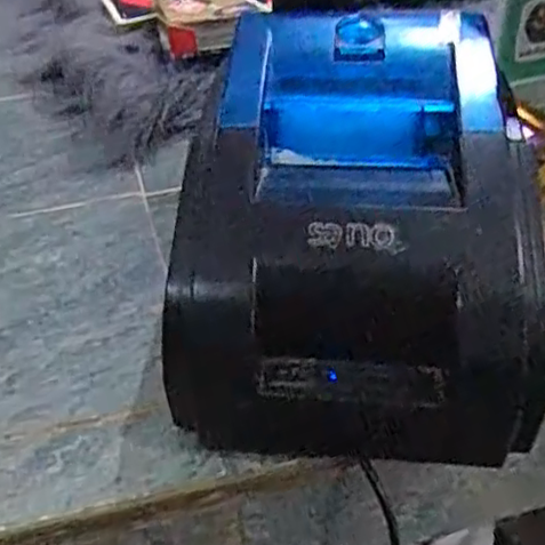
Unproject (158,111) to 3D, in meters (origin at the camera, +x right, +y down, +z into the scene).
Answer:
(-0.067, -0.095, 0.433)

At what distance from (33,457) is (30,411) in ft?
0.074

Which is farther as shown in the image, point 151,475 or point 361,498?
point 361,498

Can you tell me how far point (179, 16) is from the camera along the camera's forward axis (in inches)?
19.34

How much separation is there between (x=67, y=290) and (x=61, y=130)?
0.151 m

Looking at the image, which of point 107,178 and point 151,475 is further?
point 107,178

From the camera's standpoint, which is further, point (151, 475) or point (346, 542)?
point (346, 542)

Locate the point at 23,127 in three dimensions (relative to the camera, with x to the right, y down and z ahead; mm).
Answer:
(-161, -94, 471)

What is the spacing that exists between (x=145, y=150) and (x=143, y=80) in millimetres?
44

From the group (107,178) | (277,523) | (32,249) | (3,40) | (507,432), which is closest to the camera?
(507,432)

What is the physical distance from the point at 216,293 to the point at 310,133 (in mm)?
76

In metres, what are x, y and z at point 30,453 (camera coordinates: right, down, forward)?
(-0.088, 0.065, 0.273)

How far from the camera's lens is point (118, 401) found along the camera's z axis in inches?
11.42

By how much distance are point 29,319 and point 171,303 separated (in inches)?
3.98

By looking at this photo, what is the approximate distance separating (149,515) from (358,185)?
13.6 centimetres

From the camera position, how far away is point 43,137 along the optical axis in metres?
0.453

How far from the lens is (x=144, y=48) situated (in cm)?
49.0

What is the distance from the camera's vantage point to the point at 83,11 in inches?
22.21

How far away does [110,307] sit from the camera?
333mm

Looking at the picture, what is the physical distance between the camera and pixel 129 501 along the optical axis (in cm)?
25.9

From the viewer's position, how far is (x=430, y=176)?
27.2cm

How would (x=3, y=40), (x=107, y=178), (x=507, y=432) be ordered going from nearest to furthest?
(x=507, y=432)
(x=107, y=178)
(x=3, y=40)

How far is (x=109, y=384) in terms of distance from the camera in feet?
0.974
